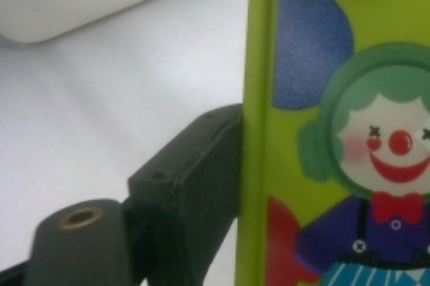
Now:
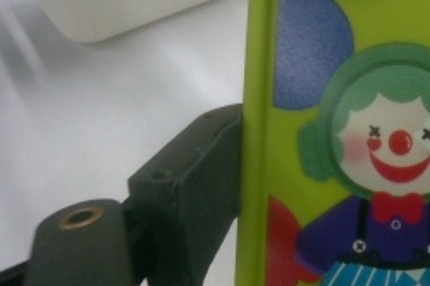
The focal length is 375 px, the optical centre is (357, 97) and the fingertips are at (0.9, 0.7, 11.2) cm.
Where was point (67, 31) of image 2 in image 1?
[9, 31]
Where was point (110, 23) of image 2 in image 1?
[55, 20]
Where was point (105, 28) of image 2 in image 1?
[52, 26]
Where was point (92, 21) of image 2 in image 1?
[33, 19]
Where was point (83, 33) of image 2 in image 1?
[27, 32]
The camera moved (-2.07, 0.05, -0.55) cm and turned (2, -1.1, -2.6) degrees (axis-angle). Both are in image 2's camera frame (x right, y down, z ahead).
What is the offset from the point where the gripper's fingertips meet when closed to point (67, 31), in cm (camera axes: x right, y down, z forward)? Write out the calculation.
In image 1: (9, 31)
Lens distortion: small
With the camera's turn undone = (9, 31) rotated by (-2, 1.1, 2.6) degrees = (27, 30)
Disparity in x = 27 - 67 = -40 px
Pixels from centre = 27 - 357 = -330 px
Depth = (focal length * move right - pixels from centre * move ahead) / disparity = (375 * (-2.07) - (-330) * (-0.55)) / (-40) = (-776.25 - 181.5) / (-40) = -957.75 / (-40) = 23.9 cm
Right of the camera = (x - centre x) * depth / focal length = (67 - 357) * 23.9 / 375 = -18.5 cm
Down from the camera = (y - centre y) * depth / focal length = (31 - 97) * 23.9 / 375 = -4.2 cm
From the fingertips = (right, down, depth) - fingertips = (-18.5, -4.2, 23.9) - (0.9, 0.7, 11.2) = (-19.4, -4.9, 12.7) cm
Would the fingertips close on that exact spot? no
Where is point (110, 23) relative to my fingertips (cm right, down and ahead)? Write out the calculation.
In image 1: (55, 20)
Lens distortion: small
With the camera's turn undone = (55, 20) rotated by (-2, 1.1, 2.6) degrees = (72, 21)
Disparity in x = 72 - 110 = -38 px
Pixels from centre = 72 - 357 = -285 px
Depth = (focal length * move right - pixels from centre * move ahead) / disparity = (375 * (-2.07) - (-285) * (-0.55)) / (-38) = (-776.25 - 156.75) / (-38) = -933 / (-38) = 24.6 cm
Right of the camera = (x - centre x) * depth / focal length = (110 - 357) * 24.6 / 375 = -16.2 cm
Down from the camera = (y - centre y) * depth / focal length = (23 - 97) * 24.6 / 375 = -4.9 cm
From the fingertips = (right, down, depth) - fingertips = (-16.2, -4.9, 24.6) - (0.9, 0.7, 11.2) = (-17.1, -5.6, 13.4) cm
Would the fingertips close on that exact spot? no
